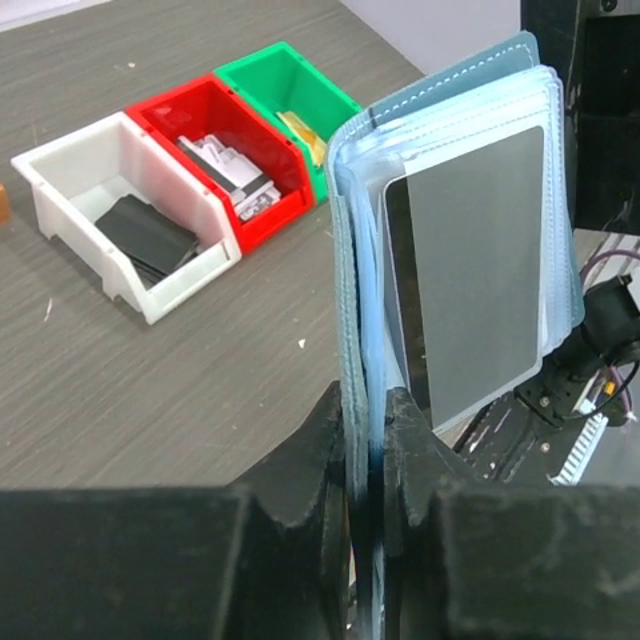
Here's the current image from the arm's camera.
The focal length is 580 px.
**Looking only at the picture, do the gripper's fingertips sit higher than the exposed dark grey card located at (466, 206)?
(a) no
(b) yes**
(a) no

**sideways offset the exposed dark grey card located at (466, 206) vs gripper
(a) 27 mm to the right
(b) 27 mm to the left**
(a) 27 mm to the right

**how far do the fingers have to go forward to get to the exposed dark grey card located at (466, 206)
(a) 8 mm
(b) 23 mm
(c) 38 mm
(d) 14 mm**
(c) 38 mm

